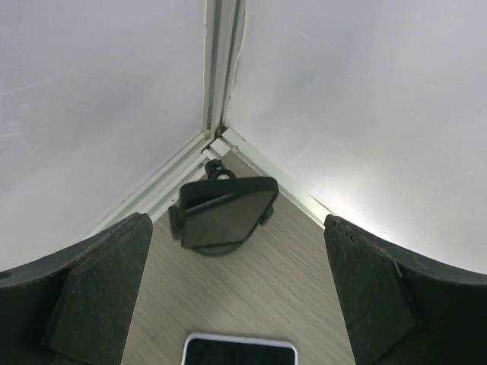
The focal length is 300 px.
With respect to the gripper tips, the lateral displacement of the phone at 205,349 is 0.046 meters to the left.
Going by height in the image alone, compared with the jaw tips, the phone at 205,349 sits lower.
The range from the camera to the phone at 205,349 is 0.383 meters.
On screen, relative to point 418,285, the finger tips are higher.
